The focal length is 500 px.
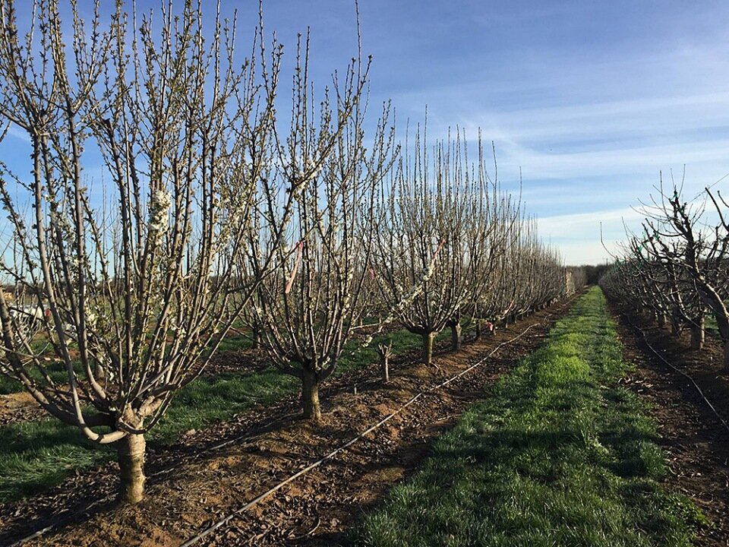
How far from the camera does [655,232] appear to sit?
1081 centimetres

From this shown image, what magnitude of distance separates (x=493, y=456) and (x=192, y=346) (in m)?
3.51

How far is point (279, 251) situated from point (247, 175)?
1.11m

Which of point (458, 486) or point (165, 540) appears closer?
point (165, 540)

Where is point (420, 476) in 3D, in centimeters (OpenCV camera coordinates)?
(58, 209, 516)

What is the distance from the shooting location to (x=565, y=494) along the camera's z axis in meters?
4.49

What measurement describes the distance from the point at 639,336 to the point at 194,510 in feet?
59.7

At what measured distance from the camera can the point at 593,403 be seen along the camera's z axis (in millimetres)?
7844

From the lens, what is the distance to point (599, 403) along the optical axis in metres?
7.91

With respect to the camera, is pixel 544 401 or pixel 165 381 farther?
pixel 544 401

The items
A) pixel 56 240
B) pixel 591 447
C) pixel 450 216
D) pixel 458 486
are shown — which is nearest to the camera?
pixel 56 240

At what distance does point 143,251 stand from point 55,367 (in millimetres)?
10103

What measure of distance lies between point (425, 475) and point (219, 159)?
3709 mm

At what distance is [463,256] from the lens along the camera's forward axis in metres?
11.2

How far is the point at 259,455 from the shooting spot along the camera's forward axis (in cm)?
562

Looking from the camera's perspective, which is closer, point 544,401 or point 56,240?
point 56,240

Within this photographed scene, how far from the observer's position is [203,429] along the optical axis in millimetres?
7117

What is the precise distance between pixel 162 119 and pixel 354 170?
293cm

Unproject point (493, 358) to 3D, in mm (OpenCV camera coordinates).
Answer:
(3350, 2224, 13016)

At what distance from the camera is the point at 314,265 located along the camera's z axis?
6207mm

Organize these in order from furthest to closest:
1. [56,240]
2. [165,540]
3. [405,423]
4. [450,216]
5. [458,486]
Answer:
1. [450,216]
2. [405,423]
3. [458,486]
4. [165,540]
5. [56,240]

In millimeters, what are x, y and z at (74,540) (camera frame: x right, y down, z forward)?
(-2218, 2043, 3828)

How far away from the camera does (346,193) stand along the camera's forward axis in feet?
20.0
